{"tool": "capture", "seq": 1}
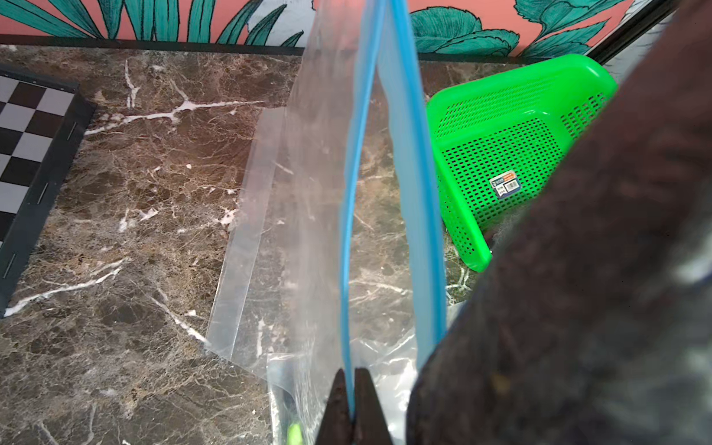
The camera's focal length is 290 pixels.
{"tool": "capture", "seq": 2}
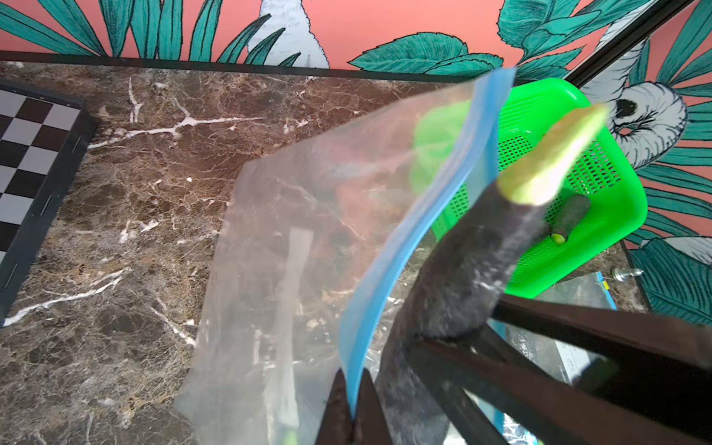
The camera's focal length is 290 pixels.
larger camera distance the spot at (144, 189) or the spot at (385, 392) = spot at (144, 189)
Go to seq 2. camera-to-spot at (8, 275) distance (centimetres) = 29.7
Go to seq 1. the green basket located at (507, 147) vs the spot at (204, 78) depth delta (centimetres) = 9.5
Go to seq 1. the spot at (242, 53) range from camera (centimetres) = 43.7
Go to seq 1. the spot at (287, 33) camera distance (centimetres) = 47.1
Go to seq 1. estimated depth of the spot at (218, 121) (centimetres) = 40.0
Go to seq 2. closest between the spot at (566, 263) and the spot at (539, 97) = spot at (566, 263)
